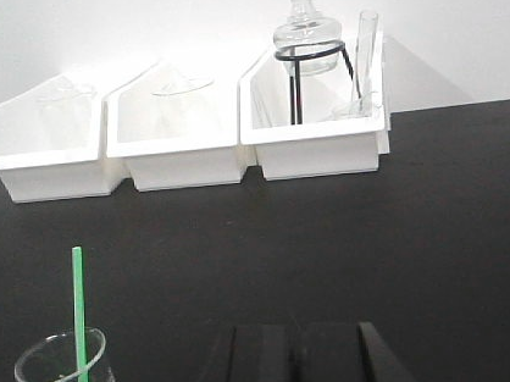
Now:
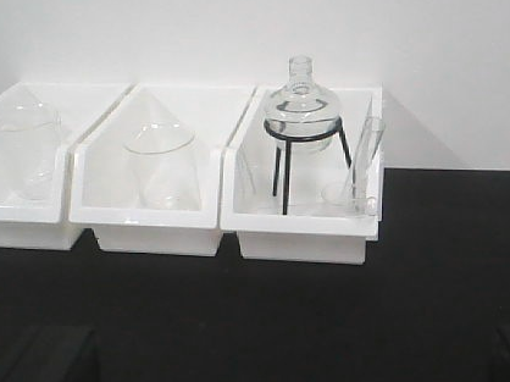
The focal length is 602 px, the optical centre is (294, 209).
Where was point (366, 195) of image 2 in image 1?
[371, 92]
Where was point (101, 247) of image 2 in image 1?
[138, 187]
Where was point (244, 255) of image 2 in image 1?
[267, 177]
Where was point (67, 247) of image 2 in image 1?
[107, 191]
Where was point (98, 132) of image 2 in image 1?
[128, 86]
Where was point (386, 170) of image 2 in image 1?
[397, 113]
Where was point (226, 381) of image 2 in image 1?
[254, 253]
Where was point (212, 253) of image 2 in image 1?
[238, 179]
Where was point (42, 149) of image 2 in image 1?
[81, 125]
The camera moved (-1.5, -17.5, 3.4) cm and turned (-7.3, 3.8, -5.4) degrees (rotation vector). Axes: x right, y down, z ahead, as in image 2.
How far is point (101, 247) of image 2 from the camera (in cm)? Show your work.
In image 1: (138, 187)
Lens distortion: small
Without the rotation = (138, 187) rotated by (7.3, -3.8, 5.4) degrees = (99, 91)
Disparity in y = 91 − 247 = -156 px
Pixels from centre = 91 − 209 = -118 px
Depth = (focal length × move down − pixels from centre × move ahead) / disparity = (602 × (-17.5) − (-118) × 3.4) / (-156) = (-10535 − (-401.2)) / (-156) = -10133.8 / (-156) = 65.0 cm
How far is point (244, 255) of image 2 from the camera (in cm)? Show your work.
In image 1: (267, 177)
Lens distortion: small
Without the rotation = (267, 177) rotated by (7.3, -3.8, 5.4) degrees = (233, 94)
Disparity in y = 94 − 255 = -161 px
Pixels from centre = 94 − 209 = -115 px
Depth = (focal length × move down − pixels from centre × move ahead) / disparity = (602 × (-17.5) − (-115) × 3.4) / (-161) = (-10535 − (-391)) / (-161) = -10144 / (-161) = 63.0 cm
